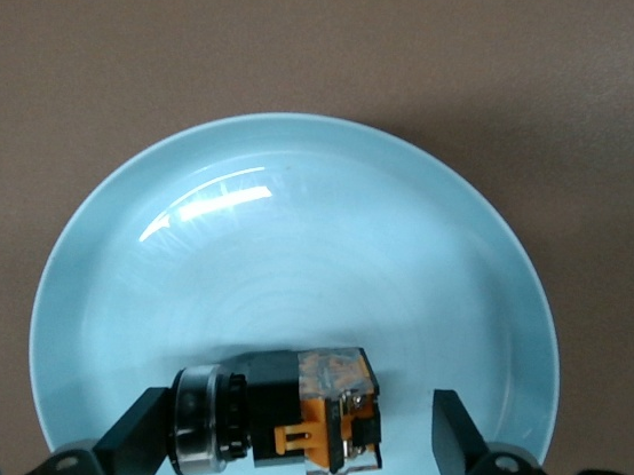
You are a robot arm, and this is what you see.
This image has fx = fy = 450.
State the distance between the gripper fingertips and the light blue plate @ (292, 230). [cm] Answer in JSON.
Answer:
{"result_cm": 6.8}
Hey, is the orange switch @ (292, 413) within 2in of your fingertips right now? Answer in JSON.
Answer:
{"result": true}
